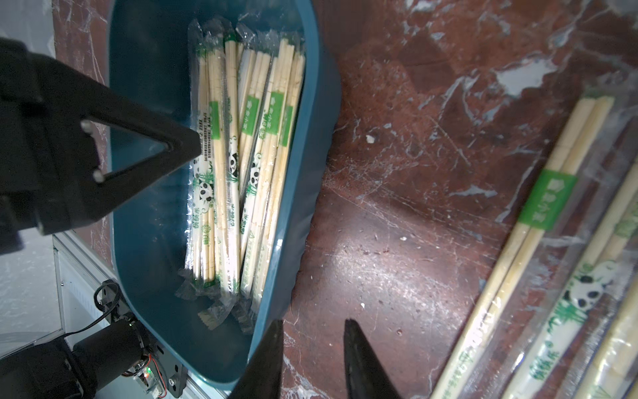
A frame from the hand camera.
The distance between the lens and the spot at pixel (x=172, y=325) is 19.1 cm.
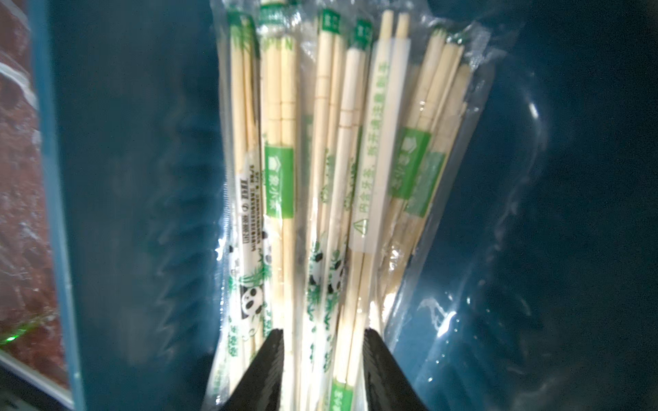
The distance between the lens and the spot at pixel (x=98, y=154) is 6.8 cm.
